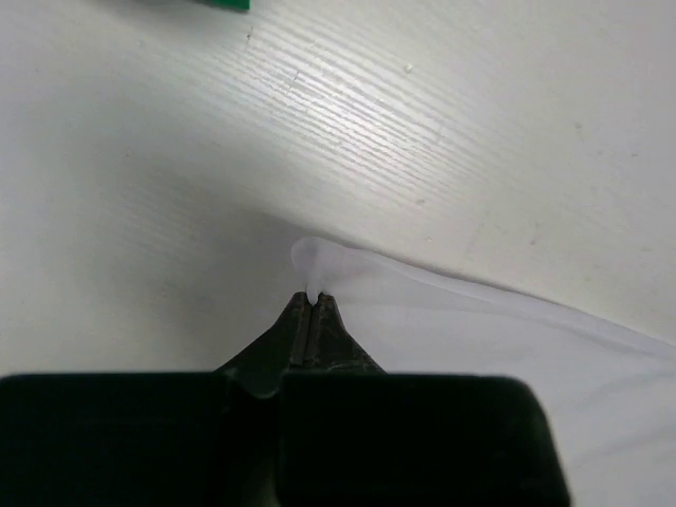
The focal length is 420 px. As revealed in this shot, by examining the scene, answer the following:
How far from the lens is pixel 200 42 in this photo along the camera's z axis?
0.561ft

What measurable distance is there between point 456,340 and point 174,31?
202mm

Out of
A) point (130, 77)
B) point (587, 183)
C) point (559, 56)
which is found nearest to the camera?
point (130, 77)

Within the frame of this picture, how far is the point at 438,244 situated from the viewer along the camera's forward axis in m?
0.211

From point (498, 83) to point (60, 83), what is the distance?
191 mm

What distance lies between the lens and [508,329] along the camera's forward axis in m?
0.231

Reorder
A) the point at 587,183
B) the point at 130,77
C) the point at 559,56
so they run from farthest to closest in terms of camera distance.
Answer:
1. the point at 587,183
2. the point at 559,56
3. the point at 130,77

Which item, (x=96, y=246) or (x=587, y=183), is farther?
(x=587, y=183)

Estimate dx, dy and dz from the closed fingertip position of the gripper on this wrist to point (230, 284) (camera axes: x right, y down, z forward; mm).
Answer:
(-43, -4, 52)

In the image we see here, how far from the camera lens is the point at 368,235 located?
0.205m

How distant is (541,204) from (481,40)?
8.6cm

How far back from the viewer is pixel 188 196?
0.188 metres

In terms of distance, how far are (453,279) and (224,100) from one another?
142 millimetres

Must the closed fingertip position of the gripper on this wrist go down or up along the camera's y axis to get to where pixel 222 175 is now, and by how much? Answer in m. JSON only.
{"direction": "up", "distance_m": 0.054}

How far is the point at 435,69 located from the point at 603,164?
0.338 feet

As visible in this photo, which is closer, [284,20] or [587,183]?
[284,20]

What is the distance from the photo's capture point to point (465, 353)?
232 millimetres

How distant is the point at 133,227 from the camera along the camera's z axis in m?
0.188

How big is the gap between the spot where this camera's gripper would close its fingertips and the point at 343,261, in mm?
60

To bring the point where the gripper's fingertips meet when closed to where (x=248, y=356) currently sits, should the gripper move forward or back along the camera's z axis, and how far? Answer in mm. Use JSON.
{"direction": "back", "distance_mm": 61}

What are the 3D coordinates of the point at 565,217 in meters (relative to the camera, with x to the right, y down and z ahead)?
(0.124, -0.021, 0.217)

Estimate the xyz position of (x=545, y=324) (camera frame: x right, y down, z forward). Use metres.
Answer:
(0.122, 0.038, 0.234)

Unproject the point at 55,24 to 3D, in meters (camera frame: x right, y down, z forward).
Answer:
(-0.109, -0.092, 0.162)

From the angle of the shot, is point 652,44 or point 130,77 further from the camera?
point 652,44

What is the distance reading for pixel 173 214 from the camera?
189 millimetres

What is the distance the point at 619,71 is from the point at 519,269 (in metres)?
0.107

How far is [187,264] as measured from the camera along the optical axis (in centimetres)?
19.6
